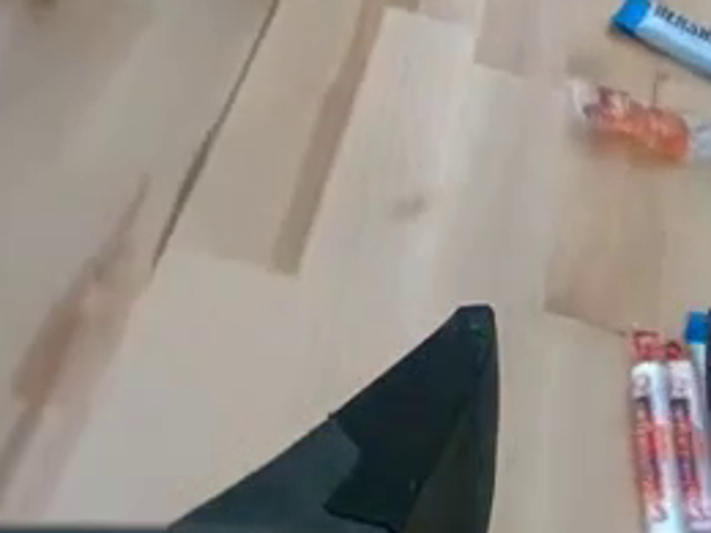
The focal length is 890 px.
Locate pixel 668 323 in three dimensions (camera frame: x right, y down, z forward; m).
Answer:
(0.118, 0.022, 0.323)

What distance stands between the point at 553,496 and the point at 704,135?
193 millimetres

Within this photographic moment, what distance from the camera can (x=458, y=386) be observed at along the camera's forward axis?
0.270 feet

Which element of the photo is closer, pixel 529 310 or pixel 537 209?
pixel 529 310

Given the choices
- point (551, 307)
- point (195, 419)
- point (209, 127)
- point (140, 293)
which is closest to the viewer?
point (195, 419)

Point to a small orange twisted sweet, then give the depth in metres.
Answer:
(633,124), 0.369 metres

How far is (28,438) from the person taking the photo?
0.881 feet

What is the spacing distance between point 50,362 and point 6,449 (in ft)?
0.090

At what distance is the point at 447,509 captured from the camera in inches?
2.91

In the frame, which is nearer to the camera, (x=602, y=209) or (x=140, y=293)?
(x=140, y=293)

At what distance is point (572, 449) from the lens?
28.9cm

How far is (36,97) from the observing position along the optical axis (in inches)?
13.29

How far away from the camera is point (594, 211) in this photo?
0.349m

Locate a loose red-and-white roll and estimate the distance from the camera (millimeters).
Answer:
[668, 463], 281 millimeters

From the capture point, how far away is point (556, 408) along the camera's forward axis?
296 millimetres

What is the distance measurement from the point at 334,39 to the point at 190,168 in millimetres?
93

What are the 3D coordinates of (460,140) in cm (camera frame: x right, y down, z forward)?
(4.3, -5.2, 36.0)

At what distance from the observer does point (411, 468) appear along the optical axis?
0.068m

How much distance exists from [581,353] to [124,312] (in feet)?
0.497
